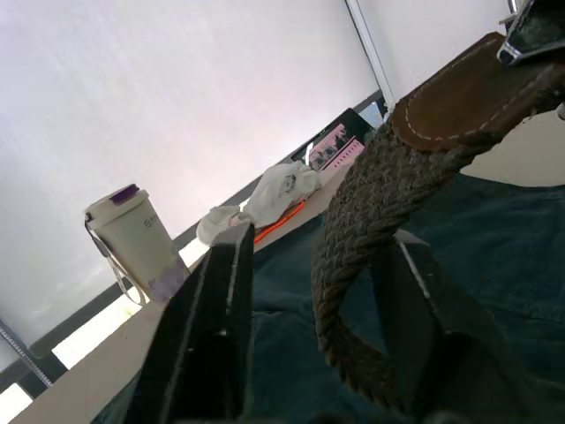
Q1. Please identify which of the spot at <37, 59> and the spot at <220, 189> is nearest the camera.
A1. The spot at <37, 59>.

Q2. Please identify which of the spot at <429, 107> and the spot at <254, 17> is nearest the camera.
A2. The spot at <429, 107>.

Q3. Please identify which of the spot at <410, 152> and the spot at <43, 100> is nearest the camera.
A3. The spot at <410, 152>.

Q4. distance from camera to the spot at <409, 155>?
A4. 7.9 centimeters.

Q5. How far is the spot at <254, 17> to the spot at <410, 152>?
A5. 113.7 centimeters.

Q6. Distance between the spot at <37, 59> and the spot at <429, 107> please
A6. 85.7 centimeters.

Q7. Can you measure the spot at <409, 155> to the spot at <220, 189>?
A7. 84.8 centimeters.

